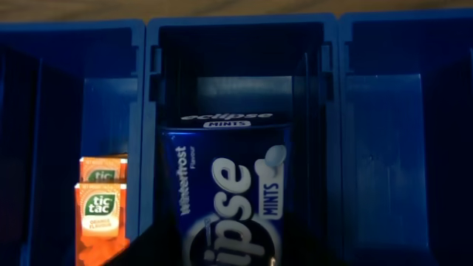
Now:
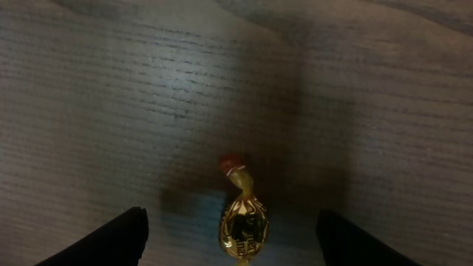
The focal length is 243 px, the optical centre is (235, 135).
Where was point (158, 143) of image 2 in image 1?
out of view
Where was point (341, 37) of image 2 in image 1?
out of view
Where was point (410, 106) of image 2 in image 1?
out of view
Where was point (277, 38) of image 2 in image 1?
out of view
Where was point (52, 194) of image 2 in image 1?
out of view
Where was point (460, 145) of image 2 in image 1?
out of view
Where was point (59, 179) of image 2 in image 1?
out of view
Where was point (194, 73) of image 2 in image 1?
out of view
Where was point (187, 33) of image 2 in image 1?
out of view
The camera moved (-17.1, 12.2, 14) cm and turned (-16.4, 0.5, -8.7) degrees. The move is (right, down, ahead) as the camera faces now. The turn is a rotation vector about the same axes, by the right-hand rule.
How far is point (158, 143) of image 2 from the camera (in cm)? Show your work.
Match in image 1: out of view, so can't triangulate
Depth ≈ 10.6 cm
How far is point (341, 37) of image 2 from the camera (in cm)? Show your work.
Match in image 1: out of view, so can't triangulate
Depth ≈ 9.3 cm
